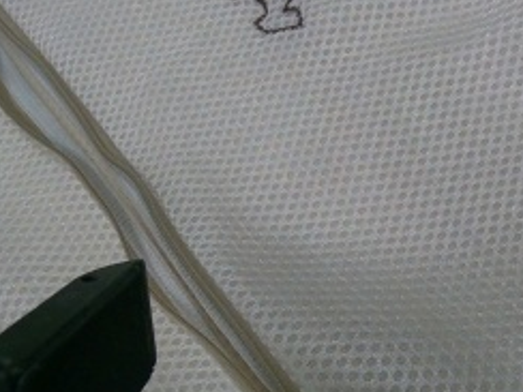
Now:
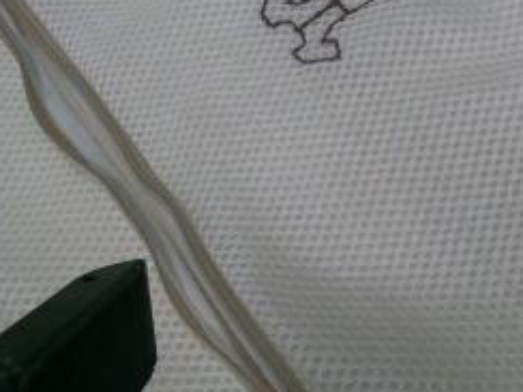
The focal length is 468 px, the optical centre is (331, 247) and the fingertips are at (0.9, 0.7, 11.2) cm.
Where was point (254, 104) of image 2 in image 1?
[217, 76]
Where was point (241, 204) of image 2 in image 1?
[206, 176]
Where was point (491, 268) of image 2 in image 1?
[460, 230]
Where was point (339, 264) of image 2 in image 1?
[307, 232]
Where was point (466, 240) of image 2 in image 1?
[434, 203]
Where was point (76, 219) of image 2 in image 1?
[41, 200]
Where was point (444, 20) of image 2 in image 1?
out of view
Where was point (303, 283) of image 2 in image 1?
[271, 252]
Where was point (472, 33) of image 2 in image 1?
out of view
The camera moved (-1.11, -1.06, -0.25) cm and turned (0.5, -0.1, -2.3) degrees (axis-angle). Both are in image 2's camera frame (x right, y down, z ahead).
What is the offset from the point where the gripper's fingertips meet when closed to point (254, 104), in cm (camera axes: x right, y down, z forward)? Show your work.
Match in image 1: (217, 76)
Lens distortion: small
With the camera's turn undone = (217, 76) rotated by (-0.5, 0.1, 2.3) degrees = (225, 76)
Disparity in x = 225 - 254 = -29 px
Pixels from centre = 225 - 331 = -106 px
Depth = (focal length * move right - pixels from centre * move ahead) / disparity = (468 * (-1.11) - (-106) * (-0.25)) / (-29) = (-519.48 - 26.5) / (-29) = -545.98 / (-29) = 18.8 cm
Right of the camera = (x - centre x) * depth / focal length = (254 - 331) * 18.8 / 468 = -3.1 cm
Down from the camera = (y - centre y) * depth / focal length = (104 - 247) * 18.8 / 468 = -5.7 cm
From the fingertips = (right, down, depth) - fingertips = (-3.1, -5.7, 18.8) - (0.9, 0.7, 11.2) = (-4.0, -6.4, 7.6) cm
Would closing now pinch that exact spot? no
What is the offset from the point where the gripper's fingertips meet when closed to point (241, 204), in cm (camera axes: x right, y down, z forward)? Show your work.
Match in image 1: (206, 176)
Lens distortion: small
With the camera's turn undone = (206, 176) rotated by (-0.5, 0.1, 2.3) degrees = (210, 175)
Disparity in x = 210 - 241 = -31 px
Pixels from centre = 210 - 331 = -121 px
Depth = (focal length * move right - pixels from centre * move ahead) / disparity = (468 * (-1.11) - (-121) * (-0.25)) / (-31) = (-519.48 - 30.25) / (-31) = -549.73 / (-31) = 17.7 cm
Right of the camera = (x - centre x) * depth / focal length = (241 - 331) * 17.7 / 468 = -3.4 cm
Down from the camera = (y - centre y) * depth / focal length = (204 - 247) * 17.7 / 468 = -1.6 cm
From the fingertips = (right, down, depth) - fingertips = (-3.4, -1.6, 17.7) - (0.9, 0.7, 11.2) = (-4.3, -2.3, 6.5) cm
Would closing now pinch that exact spot? no
